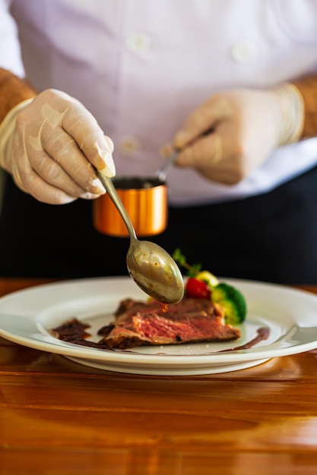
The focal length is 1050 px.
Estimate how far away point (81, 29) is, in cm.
101.5
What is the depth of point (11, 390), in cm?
74.2
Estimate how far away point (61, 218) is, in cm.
110.0
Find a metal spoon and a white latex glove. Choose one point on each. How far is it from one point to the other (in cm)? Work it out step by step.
Metal spoon: pixel (148, 259), depth ≈ 80.0 cm
White latex glove: pixel (239, 132), depth ≈ 100.0 cm
Gap across the image ≈ 14.4 cm
Depth gap = 100.0 - 80.0 = 20.0 cm
Straight-line distance = √(gap across the image² + depth gap²) = √(14.4² + 20.0²) = 24.6 cm
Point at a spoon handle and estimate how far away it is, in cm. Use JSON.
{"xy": [117, 202], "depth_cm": 79.7}
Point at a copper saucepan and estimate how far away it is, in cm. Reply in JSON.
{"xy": [135, 204], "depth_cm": 94.3}
